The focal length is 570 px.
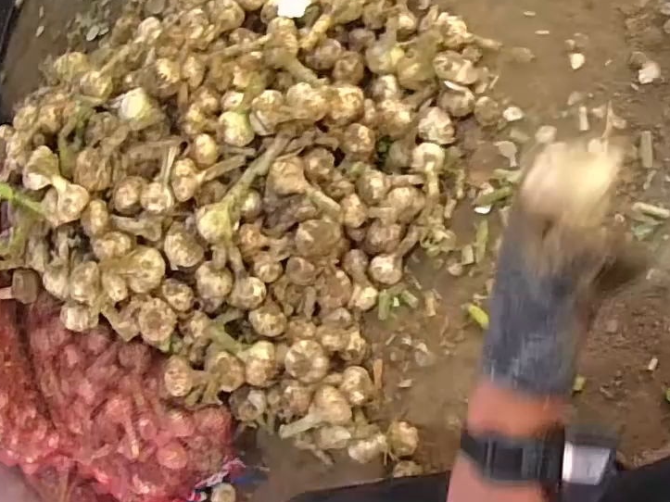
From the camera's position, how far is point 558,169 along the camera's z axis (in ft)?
1.09

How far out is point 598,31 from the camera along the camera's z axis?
667 millimetres

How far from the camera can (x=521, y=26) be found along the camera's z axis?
714 millimetres

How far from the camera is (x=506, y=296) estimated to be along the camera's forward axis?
33.0cm

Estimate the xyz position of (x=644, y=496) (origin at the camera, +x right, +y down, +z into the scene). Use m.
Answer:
(0.227, 0.193, 0.360)

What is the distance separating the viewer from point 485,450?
1.075 ft

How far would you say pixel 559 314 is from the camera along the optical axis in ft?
0.96

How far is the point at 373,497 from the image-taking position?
18.00 inches

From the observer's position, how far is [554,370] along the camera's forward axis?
0.31m

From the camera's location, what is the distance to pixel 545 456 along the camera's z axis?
315 mm
